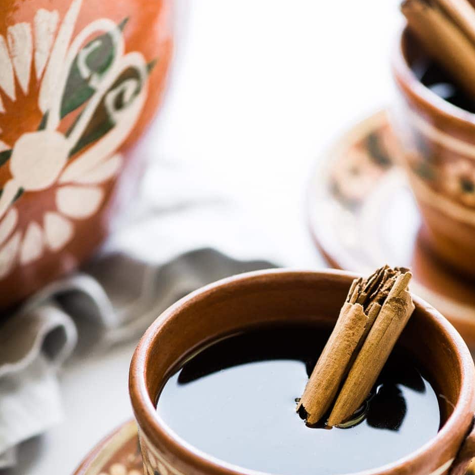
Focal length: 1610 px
To grasp the cinnamon stick at (x=357, y=345), the gripper must open about 1.7 centimeters.
